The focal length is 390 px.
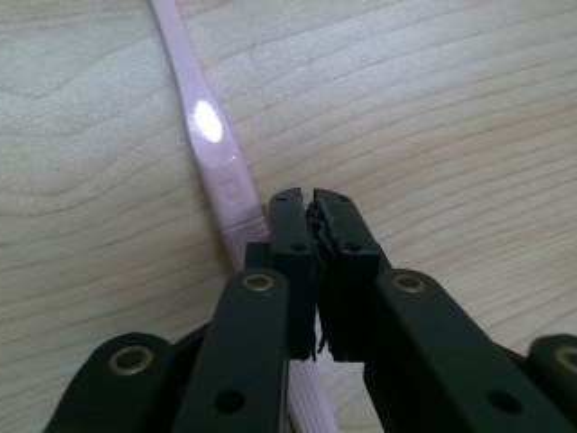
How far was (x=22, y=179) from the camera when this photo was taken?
0.314 ft

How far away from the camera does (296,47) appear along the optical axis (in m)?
0.112

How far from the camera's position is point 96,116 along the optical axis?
99 mm

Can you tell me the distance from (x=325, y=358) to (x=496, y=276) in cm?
6.6

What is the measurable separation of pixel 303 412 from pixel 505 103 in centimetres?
11.4

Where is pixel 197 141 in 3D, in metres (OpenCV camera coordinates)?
(-0.025, -0.020, 0.105)

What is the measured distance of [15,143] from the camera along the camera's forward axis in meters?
0.094

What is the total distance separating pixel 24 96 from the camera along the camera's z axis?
3.71 inches

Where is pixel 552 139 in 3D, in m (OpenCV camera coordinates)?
(0.090, -0.026, 0.137)

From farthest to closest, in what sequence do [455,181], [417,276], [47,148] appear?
1. [455,181]
2. [47,148]
3. [417,276]

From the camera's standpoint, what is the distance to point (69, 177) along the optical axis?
0.323ft

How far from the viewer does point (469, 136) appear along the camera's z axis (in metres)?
0.128

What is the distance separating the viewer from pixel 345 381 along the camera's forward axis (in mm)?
125

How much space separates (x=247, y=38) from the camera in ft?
0.353

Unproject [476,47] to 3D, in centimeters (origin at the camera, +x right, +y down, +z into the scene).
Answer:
(6.0, -5.4, 12.6)

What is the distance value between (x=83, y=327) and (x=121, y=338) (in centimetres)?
5.0

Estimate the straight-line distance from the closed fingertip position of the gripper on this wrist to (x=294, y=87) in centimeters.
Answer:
3.9

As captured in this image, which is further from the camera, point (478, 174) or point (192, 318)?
point (478, 174)

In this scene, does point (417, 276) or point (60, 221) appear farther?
point (60, 221)

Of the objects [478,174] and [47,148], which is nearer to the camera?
[47,148]

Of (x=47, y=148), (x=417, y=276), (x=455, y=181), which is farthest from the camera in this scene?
(x=455, y=181)

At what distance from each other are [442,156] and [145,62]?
9.3 cm

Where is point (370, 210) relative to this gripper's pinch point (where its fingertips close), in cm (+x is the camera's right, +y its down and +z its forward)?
(2.1, -0.4, 1.0)

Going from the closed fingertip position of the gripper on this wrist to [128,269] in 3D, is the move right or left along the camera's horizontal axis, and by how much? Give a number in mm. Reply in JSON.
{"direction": "left", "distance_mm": 48}

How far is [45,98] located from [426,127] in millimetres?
108

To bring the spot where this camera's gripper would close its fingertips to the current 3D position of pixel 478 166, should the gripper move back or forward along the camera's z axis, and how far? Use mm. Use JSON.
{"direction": "forward", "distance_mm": 18}

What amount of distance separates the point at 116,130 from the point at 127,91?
0.035 feet
